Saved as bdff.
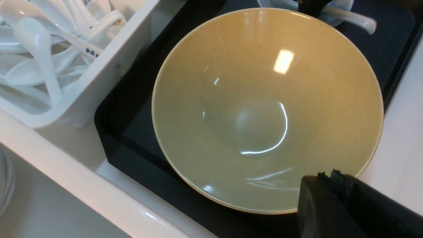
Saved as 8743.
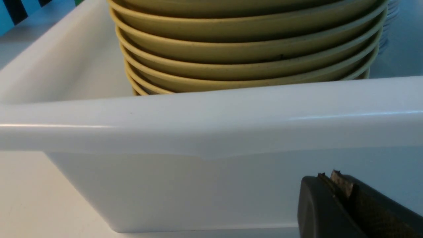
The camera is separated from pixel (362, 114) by 12.0 cm.
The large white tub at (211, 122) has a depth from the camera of 12.5 cm.
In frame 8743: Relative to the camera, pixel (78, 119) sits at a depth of 13.5 cm.
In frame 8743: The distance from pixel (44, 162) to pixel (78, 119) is 23.7 cm.
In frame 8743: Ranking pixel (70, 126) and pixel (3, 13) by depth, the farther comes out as pixel (3, 13).
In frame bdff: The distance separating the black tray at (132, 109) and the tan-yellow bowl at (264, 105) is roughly 17.1 cm.
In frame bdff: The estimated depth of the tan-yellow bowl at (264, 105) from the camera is 37.0 cm.
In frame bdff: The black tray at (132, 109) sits 39.2 cm from the camera.
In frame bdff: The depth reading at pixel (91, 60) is 38.0 cm.
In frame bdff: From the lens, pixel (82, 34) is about 39.4 cm away.
